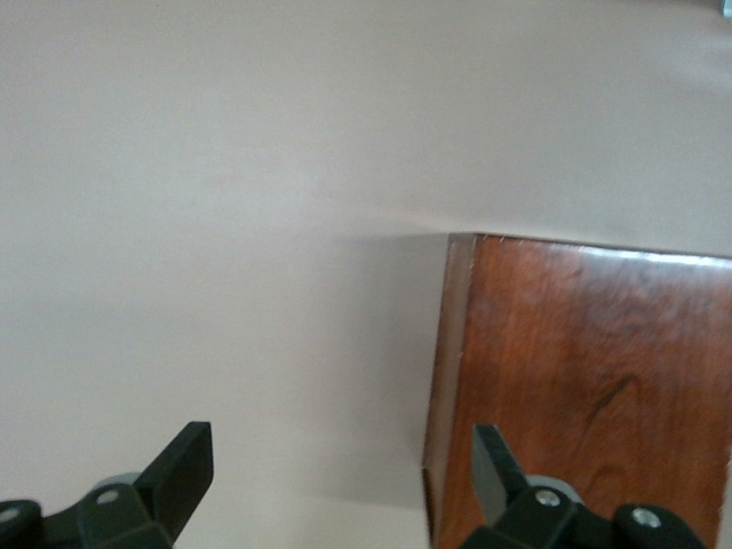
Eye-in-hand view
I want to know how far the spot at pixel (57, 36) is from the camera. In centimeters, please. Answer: I'd say 61.6 centimeters.
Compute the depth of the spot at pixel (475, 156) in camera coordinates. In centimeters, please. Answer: About 59.7 centimeters from the camera.
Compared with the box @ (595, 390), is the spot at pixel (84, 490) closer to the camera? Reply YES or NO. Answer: NO
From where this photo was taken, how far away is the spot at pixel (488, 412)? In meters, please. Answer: Around 0.413 meters.
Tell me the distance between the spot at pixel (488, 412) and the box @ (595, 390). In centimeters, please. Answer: The distance is about 9.9 centimeters.
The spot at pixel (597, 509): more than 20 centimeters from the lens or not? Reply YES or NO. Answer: YES
